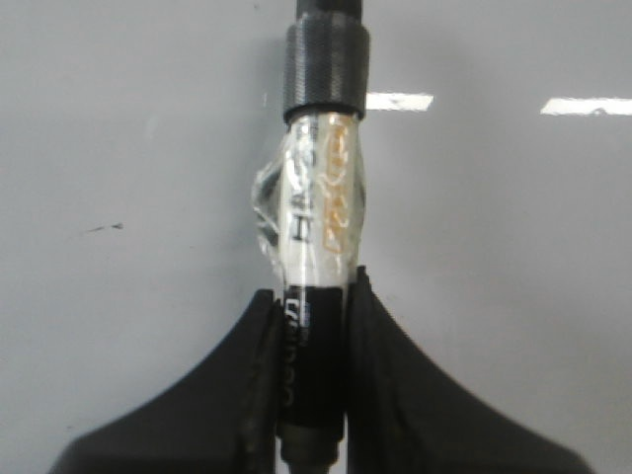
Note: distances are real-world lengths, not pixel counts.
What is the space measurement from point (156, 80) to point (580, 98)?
0.14 m

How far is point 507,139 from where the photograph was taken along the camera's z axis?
0.16 m

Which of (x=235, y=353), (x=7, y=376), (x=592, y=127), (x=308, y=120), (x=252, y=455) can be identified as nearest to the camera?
(x=252, y=455)

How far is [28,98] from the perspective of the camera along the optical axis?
0.445 feet

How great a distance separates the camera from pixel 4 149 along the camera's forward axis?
0.14 m

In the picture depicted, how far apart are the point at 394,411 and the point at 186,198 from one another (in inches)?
3.79

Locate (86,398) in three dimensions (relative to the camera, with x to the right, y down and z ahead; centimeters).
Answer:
(-7.0, 5.6, 14.8)

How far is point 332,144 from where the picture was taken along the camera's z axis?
113 mm

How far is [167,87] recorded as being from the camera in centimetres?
14.2

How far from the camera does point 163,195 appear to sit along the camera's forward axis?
0.14 meters

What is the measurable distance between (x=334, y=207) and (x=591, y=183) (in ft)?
0.35

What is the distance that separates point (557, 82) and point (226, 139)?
0.362 ft

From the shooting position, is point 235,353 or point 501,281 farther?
point 501,281

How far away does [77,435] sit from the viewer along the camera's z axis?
5.86 inches

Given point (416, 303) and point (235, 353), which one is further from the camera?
point (416, 303)

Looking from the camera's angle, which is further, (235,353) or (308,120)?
(308,120)

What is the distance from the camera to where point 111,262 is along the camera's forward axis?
0.14 m

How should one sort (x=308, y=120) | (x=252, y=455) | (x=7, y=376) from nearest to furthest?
(x=252, y=455) < (x=308, y=120) < (x=7, y=376)

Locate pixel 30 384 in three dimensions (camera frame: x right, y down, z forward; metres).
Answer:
(-0.085, 0.050, 0.145)

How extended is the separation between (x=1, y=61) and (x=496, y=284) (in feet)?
0.54

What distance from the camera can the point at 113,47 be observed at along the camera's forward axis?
0.14 m

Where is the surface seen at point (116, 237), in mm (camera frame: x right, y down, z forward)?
(-59, 7, 144)

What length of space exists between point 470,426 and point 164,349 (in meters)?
0.11
